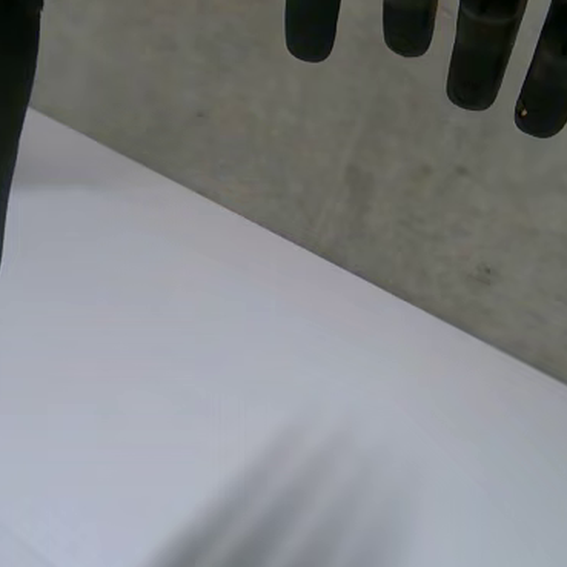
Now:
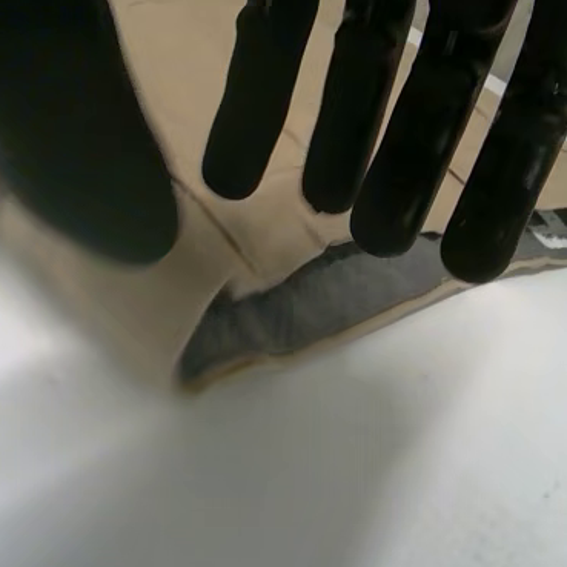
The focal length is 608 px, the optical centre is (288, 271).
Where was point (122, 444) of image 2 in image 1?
out of view
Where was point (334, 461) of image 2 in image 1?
out of view
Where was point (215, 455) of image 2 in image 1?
out of view
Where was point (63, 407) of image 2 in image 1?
out of view
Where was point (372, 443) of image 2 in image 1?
out of view
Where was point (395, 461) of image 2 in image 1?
out of view
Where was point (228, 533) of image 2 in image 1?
out of view
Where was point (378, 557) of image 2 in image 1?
out of view
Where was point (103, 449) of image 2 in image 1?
out of view
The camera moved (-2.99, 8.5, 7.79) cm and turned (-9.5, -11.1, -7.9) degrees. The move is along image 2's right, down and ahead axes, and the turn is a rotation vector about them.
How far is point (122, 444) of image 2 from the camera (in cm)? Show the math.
Match in image 1: out of view, so can't triangulate
Estimated depth ≈ 13.8 cm
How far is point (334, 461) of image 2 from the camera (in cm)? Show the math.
Match in image 1: out of view, so can't triangulate
Estimated depth ≈ 15.7 cm
